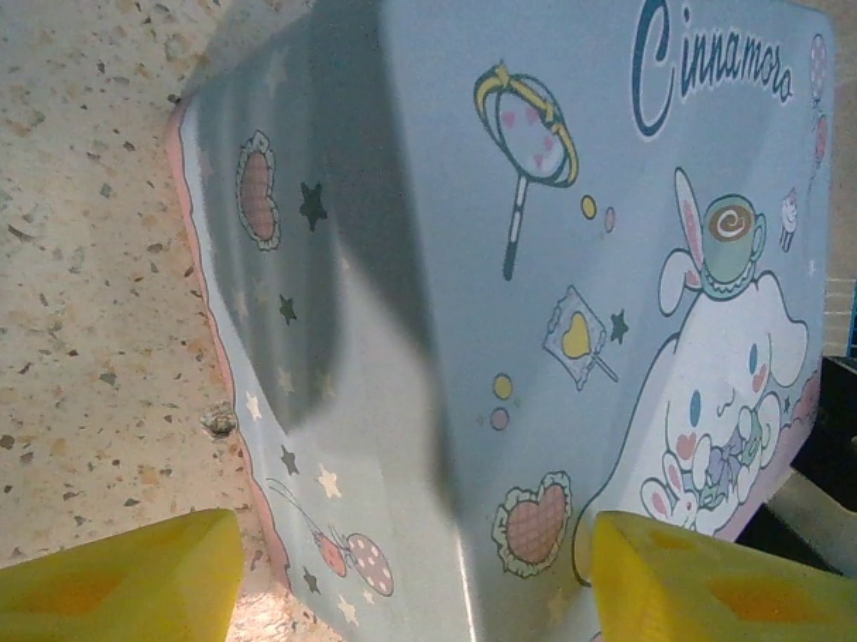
Input: what sideways move puts the gripper in line with the tin lid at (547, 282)?
Output: Right by 1.8cm
Input: Can you tell how far the tin lid is from the camera?
Output: 7.6cm
Input: Up or down in my own frame, to aim at the tin lid?
Output: Up
